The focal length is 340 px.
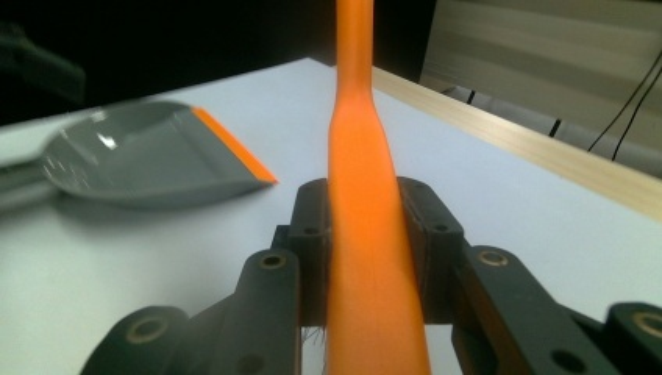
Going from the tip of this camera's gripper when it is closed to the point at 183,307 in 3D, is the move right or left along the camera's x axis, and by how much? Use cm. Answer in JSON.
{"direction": "left", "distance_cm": 9.4}

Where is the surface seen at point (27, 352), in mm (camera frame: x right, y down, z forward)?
(-158, 87, 177)

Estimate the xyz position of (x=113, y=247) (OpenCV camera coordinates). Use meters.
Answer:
(-0.150, 0.042, 0.233)

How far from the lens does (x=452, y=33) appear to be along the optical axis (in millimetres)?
1372

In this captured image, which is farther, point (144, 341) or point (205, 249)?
point (205, 249)

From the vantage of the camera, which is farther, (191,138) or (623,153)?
(623,153)

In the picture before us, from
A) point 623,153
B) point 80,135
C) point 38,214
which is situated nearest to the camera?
point 38,214

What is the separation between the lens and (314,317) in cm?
7.8

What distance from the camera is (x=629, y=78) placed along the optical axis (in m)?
1.026

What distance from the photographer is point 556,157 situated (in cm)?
34.8

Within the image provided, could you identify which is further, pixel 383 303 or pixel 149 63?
pixel 149 63

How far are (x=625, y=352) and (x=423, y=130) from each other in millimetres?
318

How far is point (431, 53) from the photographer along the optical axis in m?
1.472

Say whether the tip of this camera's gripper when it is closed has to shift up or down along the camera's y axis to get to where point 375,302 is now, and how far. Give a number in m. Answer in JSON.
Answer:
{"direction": "down", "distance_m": 0.018}

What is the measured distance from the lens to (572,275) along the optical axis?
0.209m

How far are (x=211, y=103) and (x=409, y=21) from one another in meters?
0.931

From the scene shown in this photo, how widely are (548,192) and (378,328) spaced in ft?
0.864

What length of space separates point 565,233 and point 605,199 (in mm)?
62

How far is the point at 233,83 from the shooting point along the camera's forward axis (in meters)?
0.464

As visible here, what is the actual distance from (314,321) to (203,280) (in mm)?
154

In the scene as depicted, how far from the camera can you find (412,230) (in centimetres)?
8.2

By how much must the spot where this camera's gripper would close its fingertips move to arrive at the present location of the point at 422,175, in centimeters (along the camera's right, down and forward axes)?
(7.1, -1.6, 18.1)

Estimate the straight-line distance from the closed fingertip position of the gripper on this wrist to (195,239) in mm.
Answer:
165

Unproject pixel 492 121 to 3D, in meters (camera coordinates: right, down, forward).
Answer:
(0.196, -0.079, 0.409)

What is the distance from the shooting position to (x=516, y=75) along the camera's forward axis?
1262mm

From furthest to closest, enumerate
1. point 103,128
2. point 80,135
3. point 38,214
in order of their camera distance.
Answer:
point 103,128, point 80,135, point 38,214

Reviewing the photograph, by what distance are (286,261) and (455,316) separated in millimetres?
39
